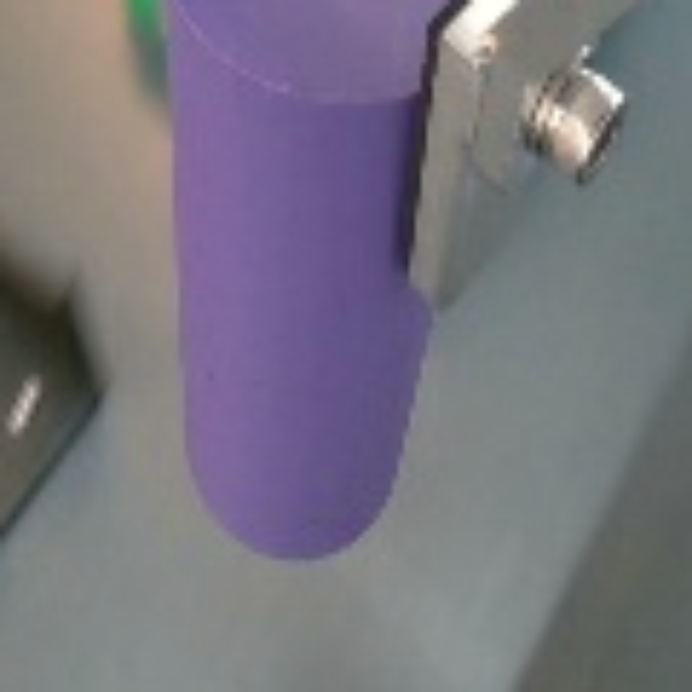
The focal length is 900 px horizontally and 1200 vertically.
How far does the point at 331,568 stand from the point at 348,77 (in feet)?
0.99

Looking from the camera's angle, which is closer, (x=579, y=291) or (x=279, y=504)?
(x=279, y=504)

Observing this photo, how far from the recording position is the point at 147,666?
380mm

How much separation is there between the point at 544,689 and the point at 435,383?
0.390ft

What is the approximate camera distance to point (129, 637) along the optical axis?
0.38 metres

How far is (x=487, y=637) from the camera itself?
389 mm

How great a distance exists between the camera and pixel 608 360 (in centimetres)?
44.0

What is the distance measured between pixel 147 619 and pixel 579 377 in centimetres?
21.7

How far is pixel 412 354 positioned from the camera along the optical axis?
0.16m

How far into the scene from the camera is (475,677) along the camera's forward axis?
0.38m

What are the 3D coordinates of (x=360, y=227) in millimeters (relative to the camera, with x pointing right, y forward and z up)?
(2, 126, 13)

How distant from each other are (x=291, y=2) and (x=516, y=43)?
0.106ft

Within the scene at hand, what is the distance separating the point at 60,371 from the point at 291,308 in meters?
0.32

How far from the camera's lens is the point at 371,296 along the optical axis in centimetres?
13.8

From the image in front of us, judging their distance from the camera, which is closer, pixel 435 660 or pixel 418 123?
pixel 418 123

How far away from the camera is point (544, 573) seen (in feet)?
1.31

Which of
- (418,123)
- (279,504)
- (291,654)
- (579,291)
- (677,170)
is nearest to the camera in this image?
(418,123)

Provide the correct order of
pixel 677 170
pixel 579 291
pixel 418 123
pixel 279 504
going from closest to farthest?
pixel 418 123 → pixel 279 504 → pixel 579 291 → pixel 677 170

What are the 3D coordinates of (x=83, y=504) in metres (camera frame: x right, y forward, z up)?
(-0.120, 0.406, -0.054)

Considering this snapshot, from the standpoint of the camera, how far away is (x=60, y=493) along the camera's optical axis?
16.09 inches

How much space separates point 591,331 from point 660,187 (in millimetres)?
81

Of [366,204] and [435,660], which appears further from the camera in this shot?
[435,660]

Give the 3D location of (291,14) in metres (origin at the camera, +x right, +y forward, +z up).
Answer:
(-0.007, 0.117, 0.033)
